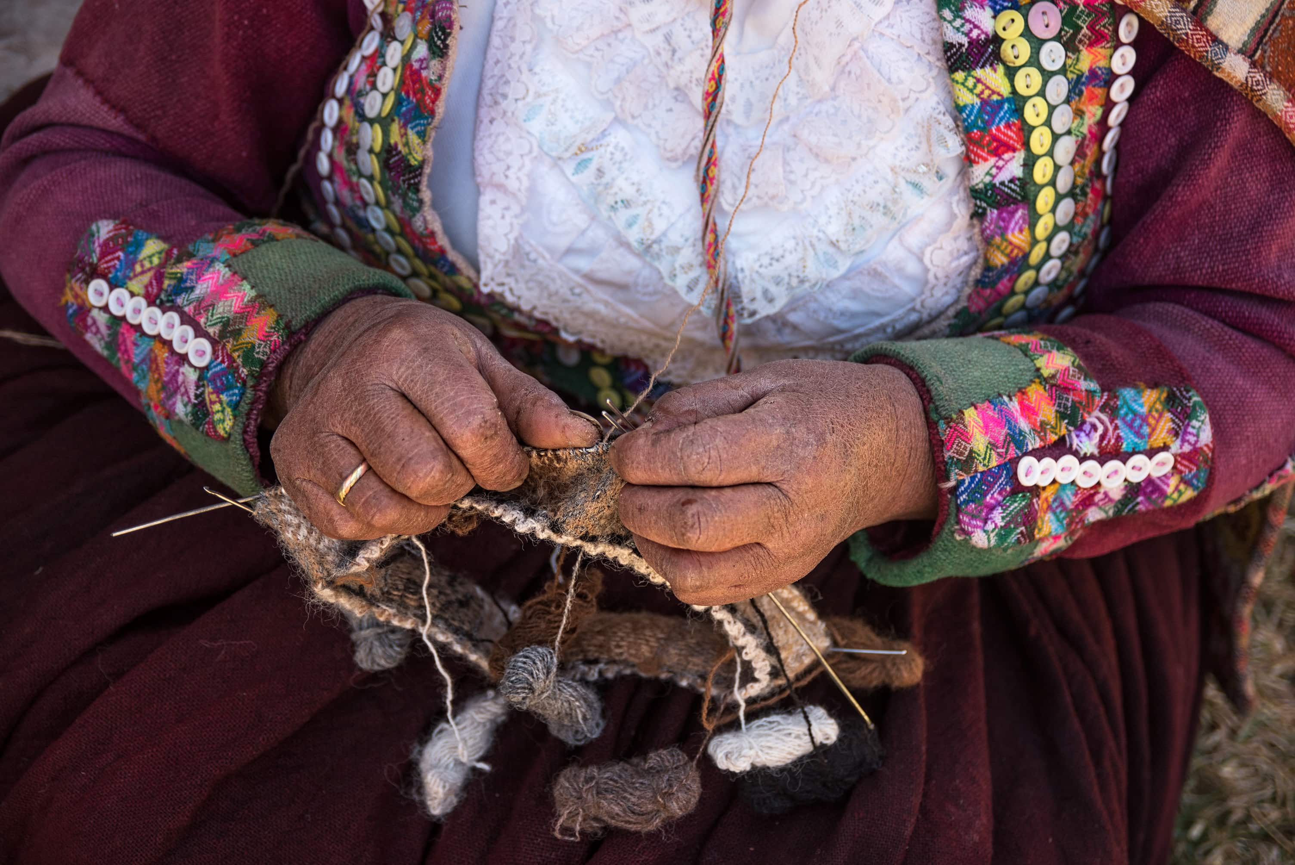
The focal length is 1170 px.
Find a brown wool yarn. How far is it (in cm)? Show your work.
Pixel: (626, 794)
Opposite edges: (557, 808), (701, 779)
Size in the image = sqrt((701 - 557)^2 + (808 - 779)^2) = 147 px
True size ≈ 4.5 cm
Depth = focal length * true size / size in the image = 1170 * 4.5 / 147 = 35.8 cm
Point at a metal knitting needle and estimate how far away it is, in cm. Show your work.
Pixel: (181, 515)
Opposite edges: (113, 533), (255, 496)
Size in the image = sqrt((255 - 113)^2 + (533 - 496)^2) = 147 px
True size ≈ 4.7 cm
Depth = focal length * true size / size in the image = 1170 * 4.7 / 147 = 37.4 cm
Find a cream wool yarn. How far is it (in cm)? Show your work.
Pixel: (773, 739)
Opposite edges: (711, 758), (835, 723)
Size in the image = sqrt((835 - 711)^2 + (758 - 723)^2) = 129 px
True size ≈ 4.1 cm
Depth = focal length * true size / size in the image = 1170 * 4.1 / 129 = 37.2 cm
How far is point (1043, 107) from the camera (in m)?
0.372
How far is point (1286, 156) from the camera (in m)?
0.370
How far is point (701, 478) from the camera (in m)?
0.320
